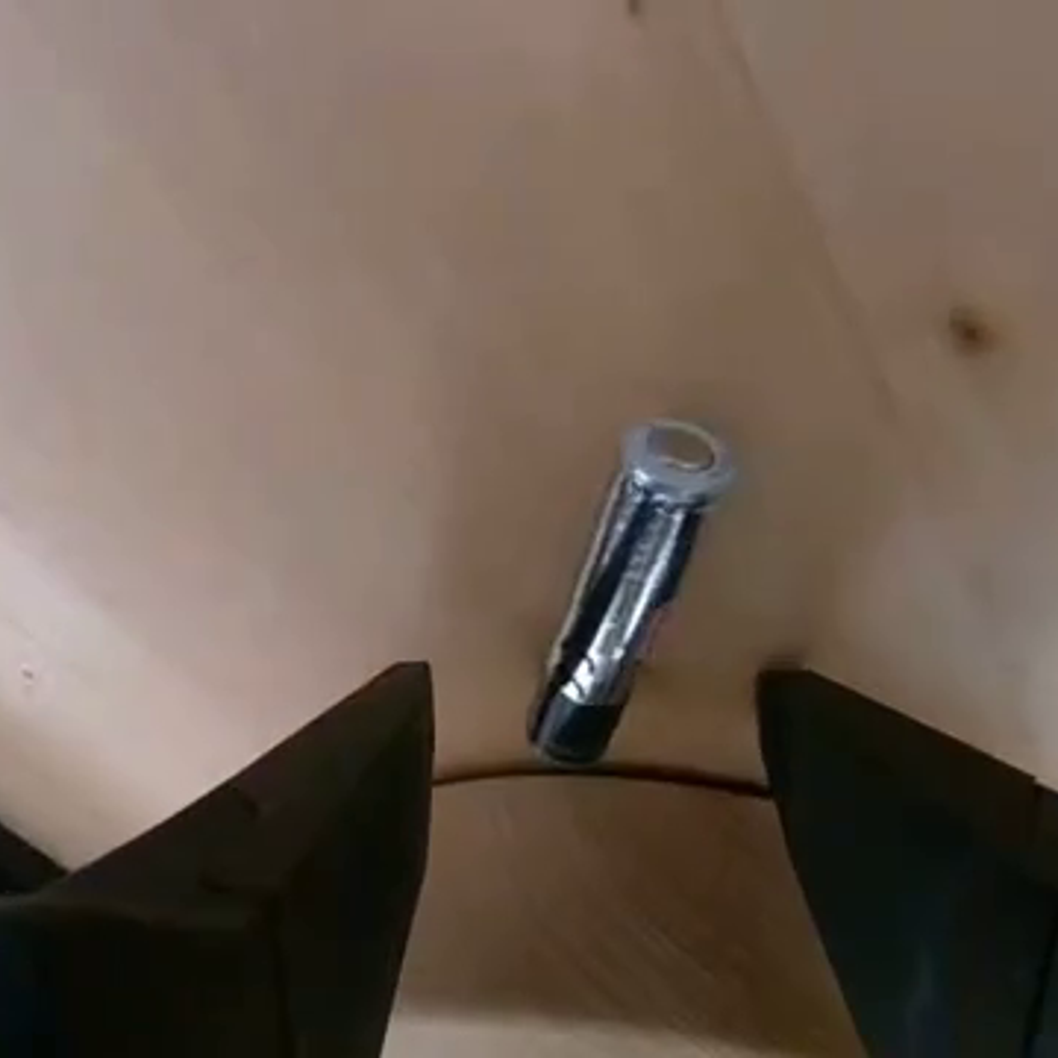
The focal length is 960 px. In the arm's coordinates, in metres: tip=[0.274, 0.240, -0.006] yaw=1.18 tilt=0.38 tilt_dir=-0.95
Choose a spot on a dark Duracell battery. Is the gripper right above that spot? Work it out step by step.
Dark Duracell battery: pixel (674, 483)
Going straight down, the gripper lands at: (621, 704)
Error right in the image ≈ 0.004 m
Error up in the image ≈ 0.031 m
Image right, in the arm's axes = (cos(yaw), sin(yaw)) = (cos(1.18), sin(1.18)) = (0.381, 0.925)
Image up, in the arm's axes = (-sin(yaw), cos(yaw)) = (-0.925, 0.381)
Move = error right × image right + error up × image up = 0.004 × (0.381, 0.925) + 0.031 × (-0.925, 0.381) = (-0.027, 0.016) m
Target = tip + move = (0.274, 0.240) + (-0.027, 0.016) = (0.247, 0.256) m
Distance to move = √((-0.027)² + 0.016²) = 0.031 m
Lined up (within 0.02 m)? 0.031 ≥ 0.02, so no
